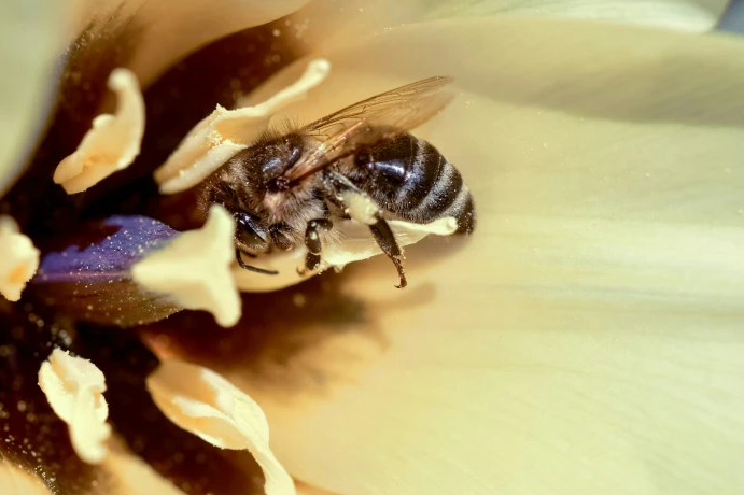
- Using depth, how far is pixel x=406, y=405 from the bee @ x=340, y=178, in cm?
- 1.2 centimeters
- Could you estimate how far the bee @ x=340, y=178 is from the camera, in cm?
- 7.1 centimeters
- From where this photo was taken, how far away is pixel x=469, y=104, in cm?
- 7.5 centimeters
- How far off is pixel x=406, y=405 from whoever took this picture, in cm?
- 7.5 centimeters
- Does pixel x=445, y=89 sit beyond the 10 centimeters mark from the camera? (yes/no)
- No
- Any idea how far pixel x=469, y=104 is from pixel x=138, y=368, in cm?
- 2.1 centimeters
